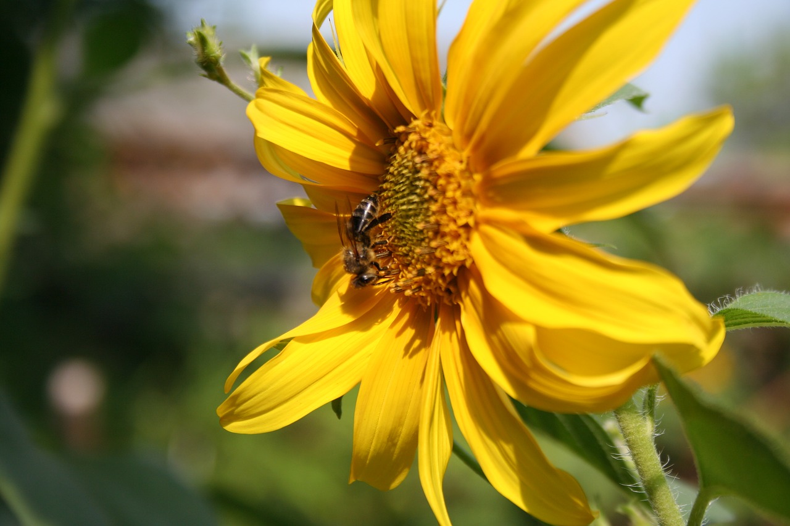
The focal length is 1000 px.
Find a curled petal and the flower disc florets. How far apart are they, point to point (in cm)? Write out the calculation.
Curled petal: at (606, 174), depth ~ 11.6 cm
Flower disc florets: at (428, 211), depth ~ 14.6 cm
Difference across the image ~ 2.0 cm
Depth difference = 14.6 - 11.6 = 3.0 cm
Total distance = sqrt(difference across the image**2 + depth difference**2) = sqrt(2.0**2 + 3.0**2) = 3.6 cm
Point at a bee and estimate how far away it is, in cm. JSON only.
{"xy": [361, 242], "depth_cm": 16.1}
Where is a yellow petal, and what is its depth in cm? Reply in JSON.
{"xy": [589, 290], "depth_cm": 11.6}
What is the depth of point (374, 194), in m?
0.156
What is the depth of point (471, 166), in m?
0.139
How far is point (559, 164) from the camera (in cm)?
11.9
